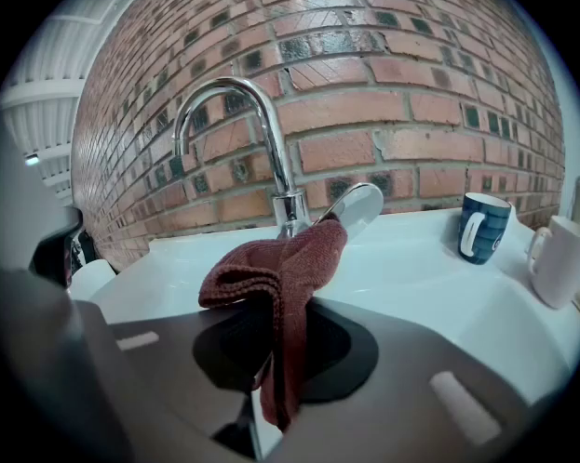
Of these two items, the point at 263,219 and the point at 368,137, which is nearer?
the point at 368,137

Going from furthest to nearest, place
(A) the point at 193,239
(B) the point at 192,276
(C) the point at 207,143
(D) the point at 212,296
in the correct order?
(A) the point at 193,239 > (B) the point at 192,276 > (C) the point at 207,143 > (D) the point at 212,296

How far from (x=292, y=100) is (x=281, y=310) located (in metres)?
0.256

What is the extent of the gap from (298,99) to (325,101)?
0.131ft

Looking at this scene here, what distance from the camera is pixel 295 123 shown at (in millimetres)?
177

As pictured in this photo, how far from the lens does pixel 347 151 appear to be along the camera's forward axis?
180mm

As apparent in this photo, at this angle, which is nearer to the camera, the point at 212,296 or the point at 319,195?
the point at 212,296

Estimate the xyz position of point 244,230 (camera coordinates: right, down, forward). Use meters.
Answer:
(-0.092, -0.003, 0.276)

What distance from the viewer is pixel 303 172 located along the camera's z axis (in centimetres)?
20.8

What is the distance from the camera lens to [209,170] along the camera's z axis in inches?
9.34

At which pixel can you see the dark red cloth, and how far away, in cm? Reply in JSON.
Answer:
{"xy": [286, 270], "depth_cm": 8.9}

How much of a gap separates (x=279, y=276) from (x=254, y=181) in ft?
0.629

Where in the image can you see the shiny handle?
[357, 206]

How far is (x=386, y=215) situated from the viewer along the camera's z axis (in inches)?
8.15

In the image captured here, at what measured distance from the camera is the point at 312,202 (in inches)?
8.91

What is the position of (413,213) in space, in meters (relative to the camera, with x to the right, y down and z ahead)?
(0.211, -0.030, 0.191)

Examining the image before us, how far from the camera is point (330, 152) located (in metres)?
0.187

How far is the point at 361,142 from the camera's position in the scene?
0.170m

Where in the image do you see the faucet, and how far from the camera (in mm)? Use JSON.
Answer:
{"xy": [272, 149], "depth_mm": 135}

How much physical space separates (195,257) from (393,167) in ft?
1.347
